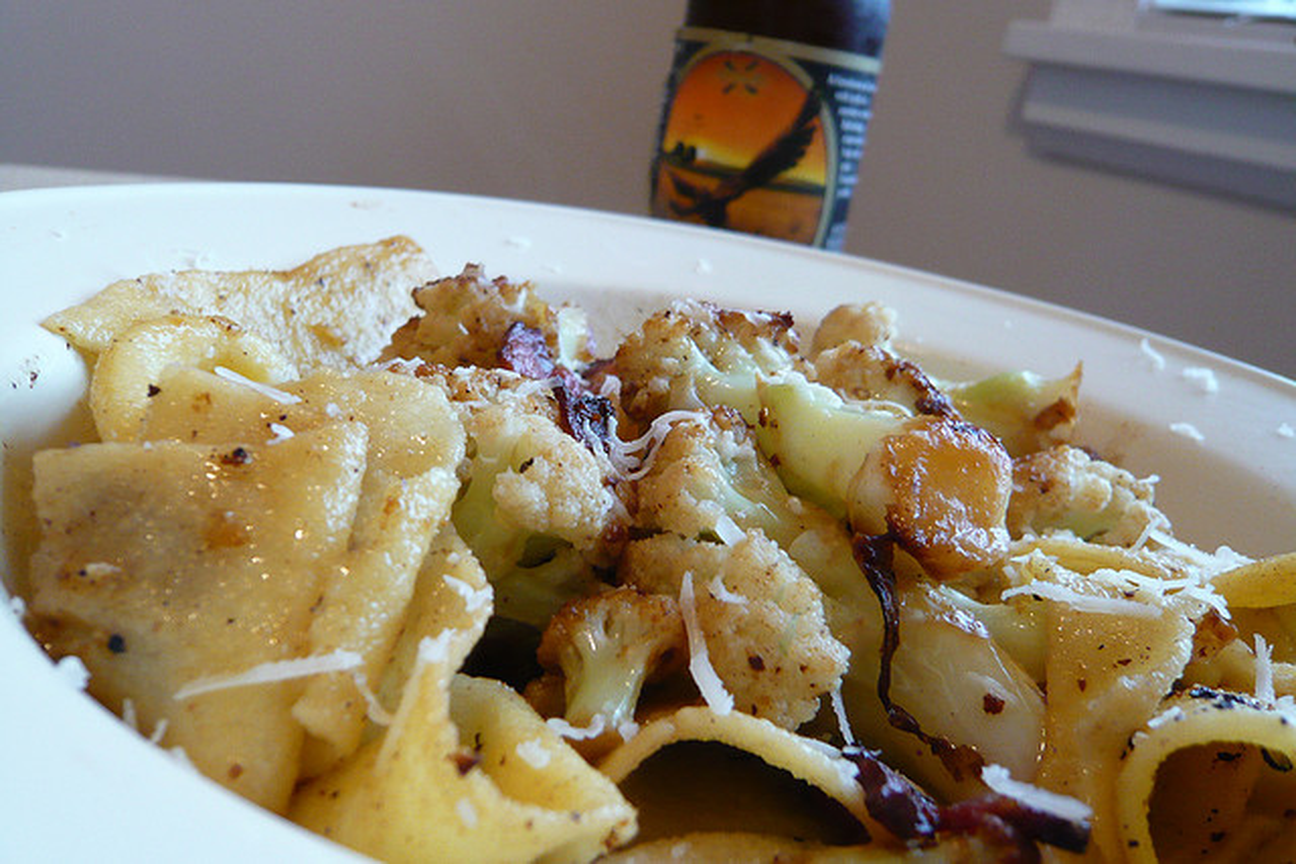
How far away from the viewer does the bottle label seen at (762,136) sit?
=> Looks like 43.5 centimetres.
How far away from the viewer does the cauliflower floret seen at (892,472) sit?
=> Looks like 22.3 centimetres.
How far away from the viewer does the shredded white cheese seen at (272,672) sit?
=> Looks like 18.1 centimetres.
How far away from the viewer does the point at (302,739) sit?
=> Looks like 18.6 centimetres.
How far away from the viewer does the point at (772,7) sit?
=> Looks like 45.7 centimetres.
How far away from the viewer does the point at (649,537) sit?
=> Looks like 22.6 centimetres.
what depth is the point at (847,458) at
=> It's roughly 23.1 centimetres from the lens.
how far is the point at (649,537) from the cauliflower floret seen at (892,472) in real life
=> Looks like 3.8 centimetres.
